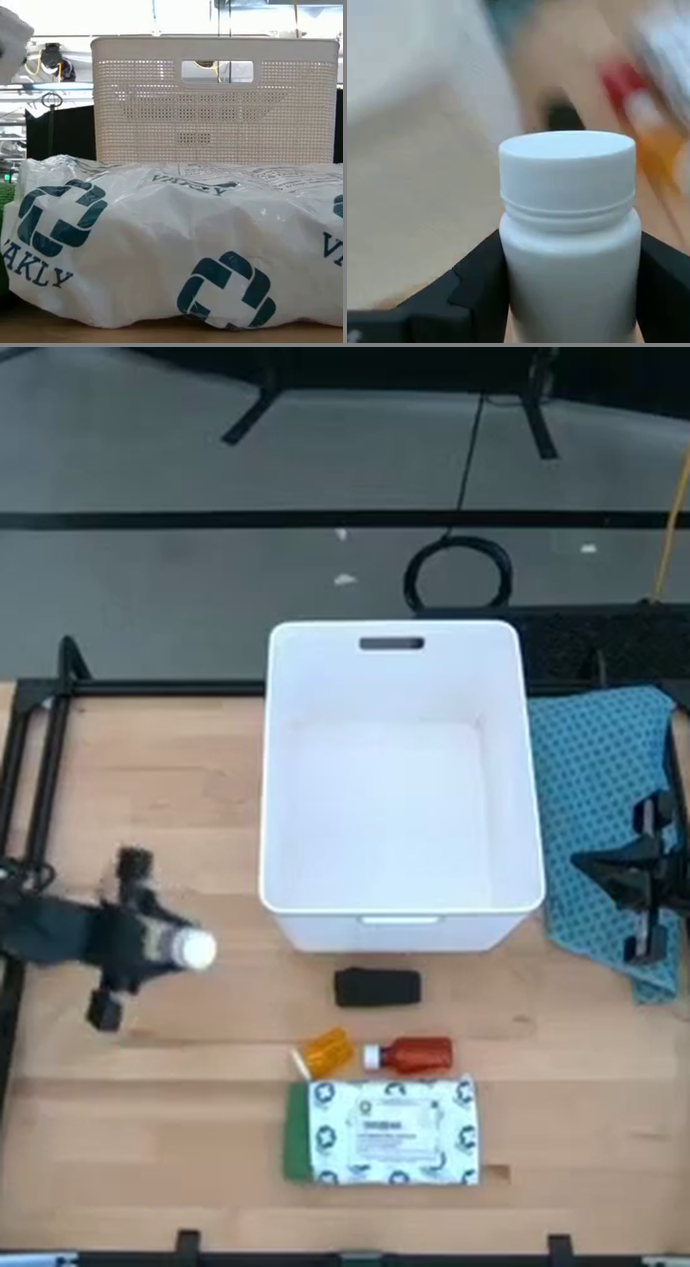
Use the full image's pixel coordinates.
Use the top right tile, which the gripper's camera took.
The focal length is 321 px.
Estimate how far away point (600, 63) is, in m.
0.46
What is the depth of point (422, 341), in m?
0.04
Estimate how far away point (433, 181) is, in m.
0.18
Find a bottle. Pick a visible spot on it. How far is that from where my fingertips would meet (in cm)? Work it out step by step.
Where the fingertips would meet: pixel (563, 237), depth ~ 11.0 cm
Bottle: pixel (567, 237), depth ~ 7.6 cm
Forward = object depth - fingertip depth = 7.6 - 11.0 = -3.4 cm
Right of the fingertips ~ -0.2 cm
Down from the fingertips ~ -0.6 cm
Total distance = sqrt(forward**2 + right**2 + down**2) = sqrt((-3.4)**2 + (-0.2)**2 + (-0.6)**2) = 3.5 cm
